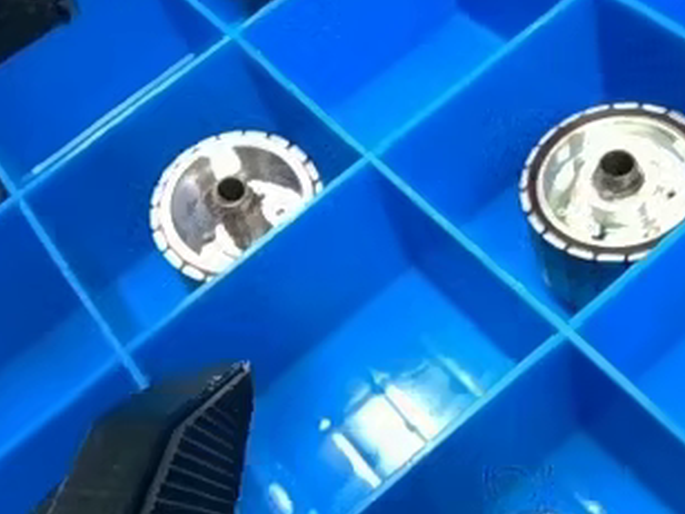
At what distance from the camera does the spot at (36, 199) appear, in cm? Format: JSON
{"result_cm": 20.9}
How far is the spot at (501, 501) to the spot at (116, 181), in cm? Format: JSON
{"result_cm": 12.0}
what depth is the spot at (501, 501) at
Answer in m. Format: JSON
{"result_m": 0.181}
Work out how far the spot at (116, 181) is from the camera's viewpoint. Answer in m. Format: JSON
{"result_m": 0.221}
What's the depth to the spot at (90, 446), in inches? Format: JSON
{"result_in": 3.1}
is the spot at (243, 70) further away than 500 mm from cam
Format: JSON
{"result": false}
